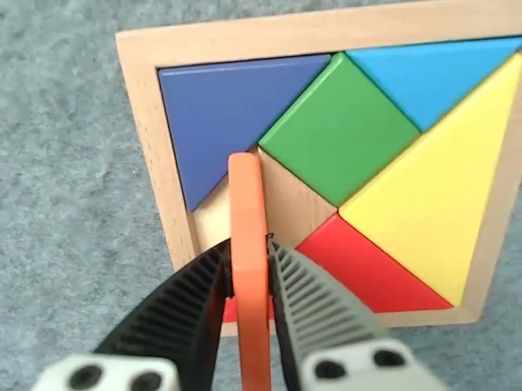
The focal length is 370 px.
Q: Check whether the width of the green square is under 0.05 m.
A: Yes.
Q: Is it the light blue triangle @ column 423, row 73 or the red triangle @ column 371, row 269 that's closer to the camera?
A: light blue triangle
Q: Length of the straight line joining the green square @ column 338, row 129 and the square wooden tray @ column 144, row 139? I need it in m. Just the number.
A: 0.059
